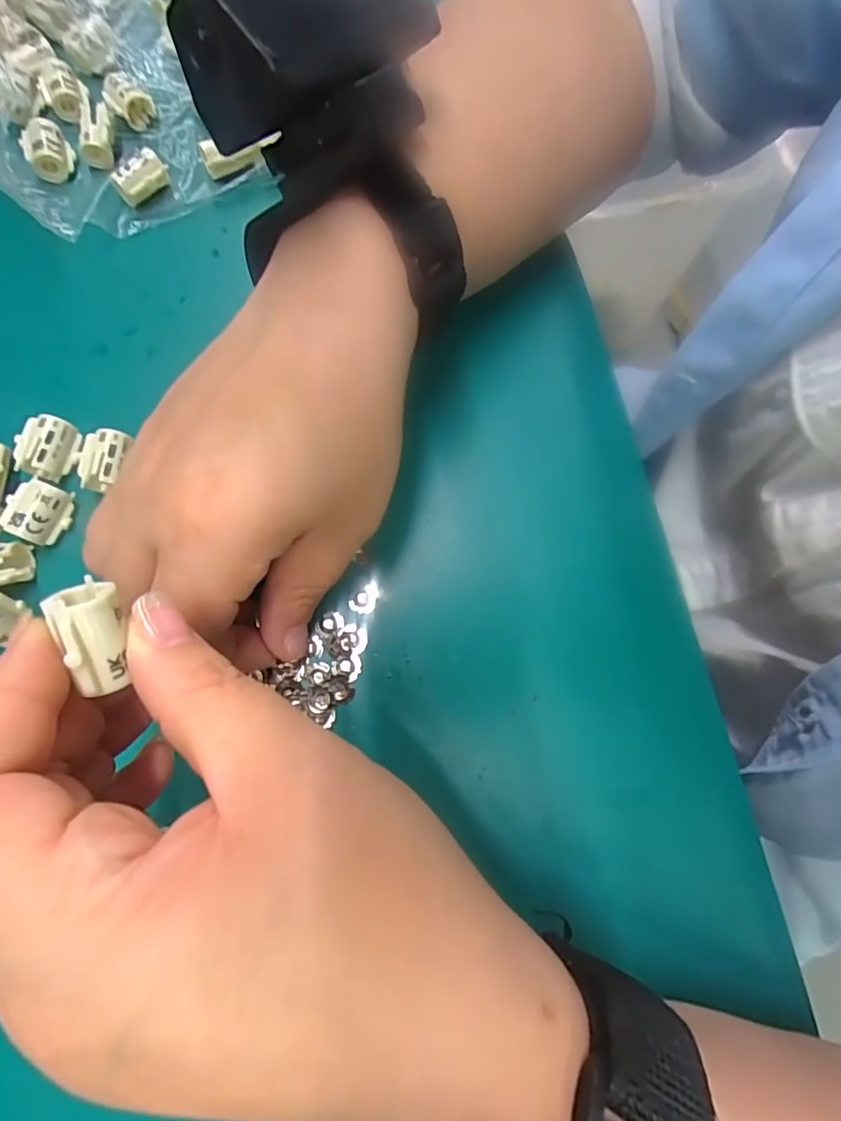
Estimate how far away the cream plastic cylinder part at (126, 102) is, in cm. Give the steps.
Edges: (104, 78), (153, 124)
Actual span ≈ 3.1 cm
Apparent span = √((153 - 104)² + (124 - 78)²) = 67 px
Focal length ≈ 540 px
Depth = focal length · actual span / apparent span = 540 · 3.1 / 67 = 25.0 cm
